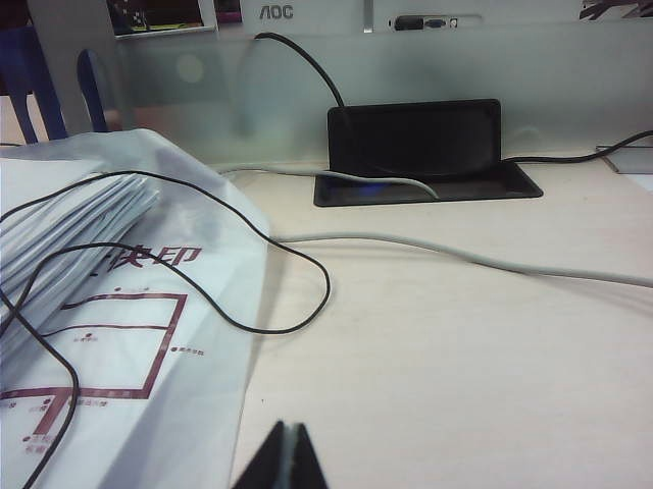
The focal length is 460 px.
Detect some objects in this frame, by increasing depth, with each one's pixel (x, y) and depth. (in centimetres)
1. thin black cable: [15, 312]; 29.1 cm
2. white plastic bag: [162, 375]; 29.1 cm
3. blue plastic chair: [23, 70]; 52.8 cm
4. black electronic device: [453, 148]; 60.8 cm

